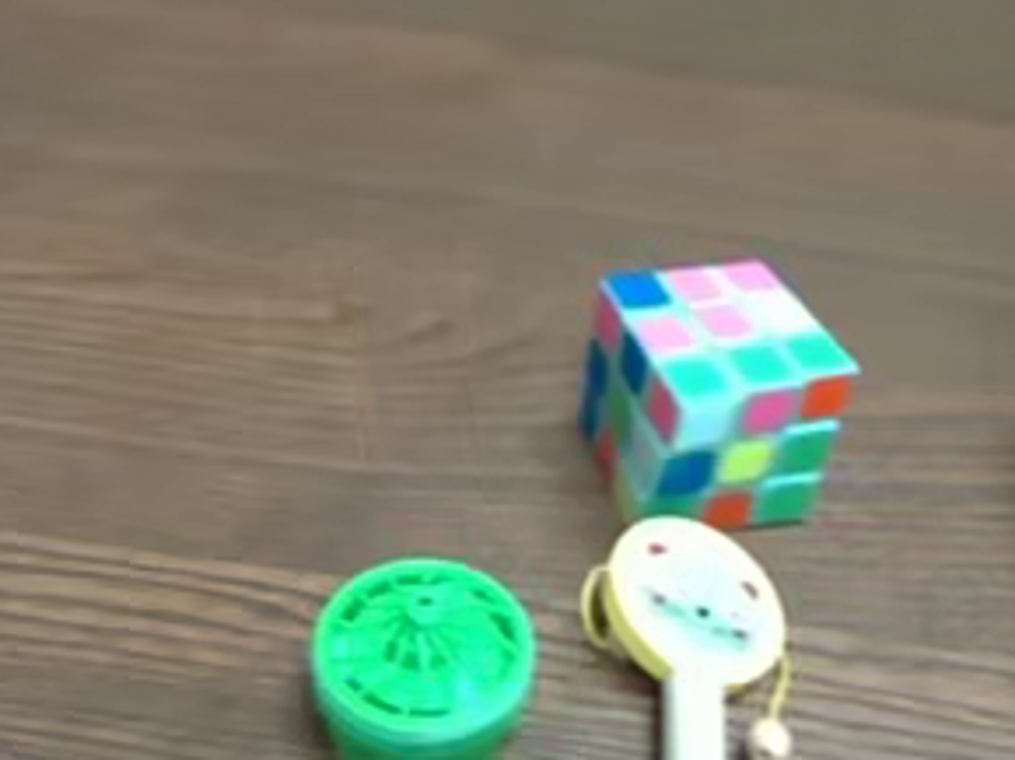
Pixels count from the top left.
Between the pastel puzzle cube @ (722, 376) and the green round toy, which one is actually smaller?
the green round toy
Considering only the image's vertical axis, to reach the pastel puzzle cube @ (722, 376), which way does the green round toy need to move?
up
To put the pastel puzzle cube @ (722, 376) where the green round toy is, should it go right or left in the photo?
left
